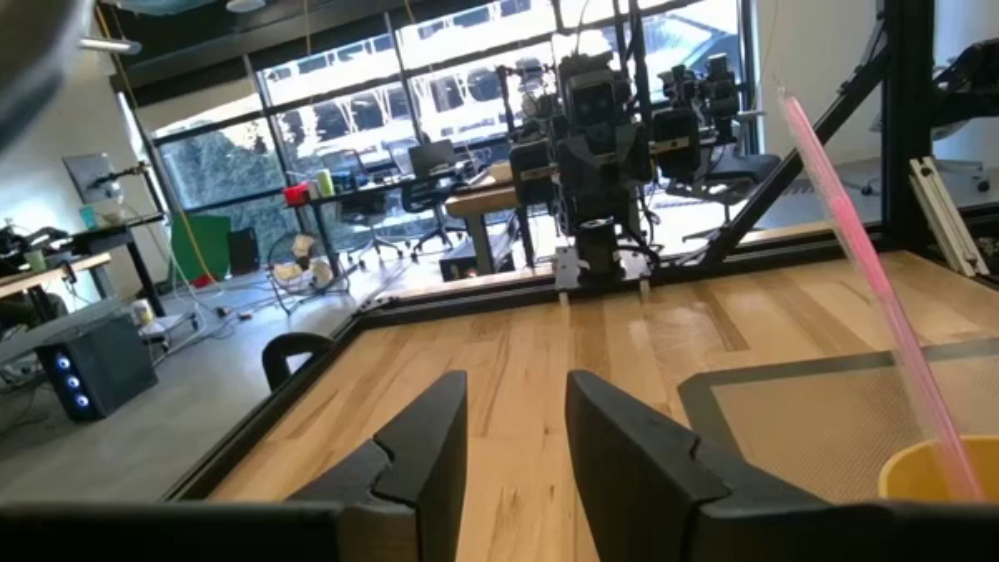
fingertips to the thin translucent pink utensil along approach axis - 7 centimeters
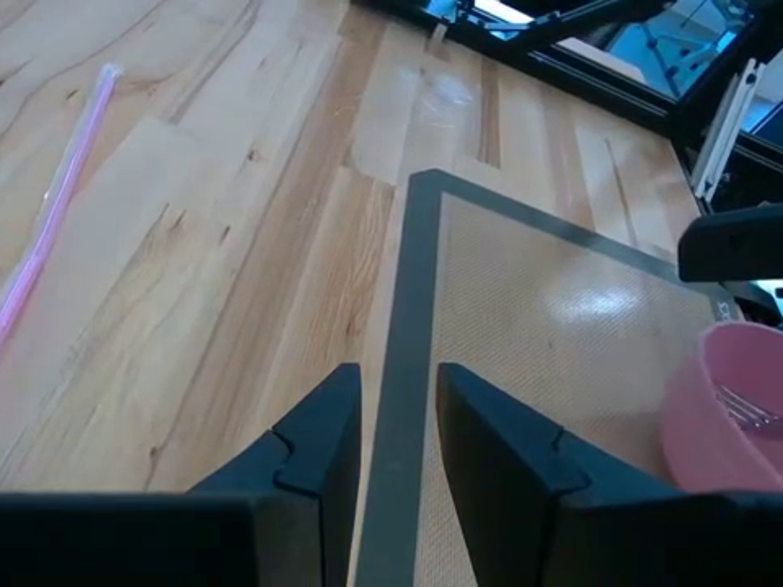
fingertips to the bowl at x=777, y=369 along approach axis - 21 centimeters
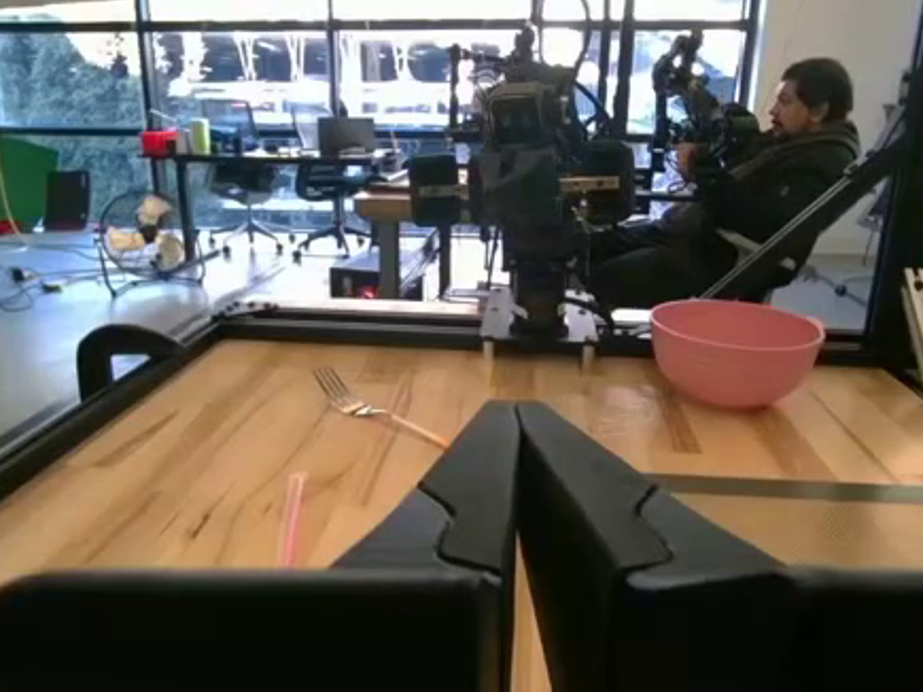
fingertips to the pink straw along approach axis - 34 centimeters
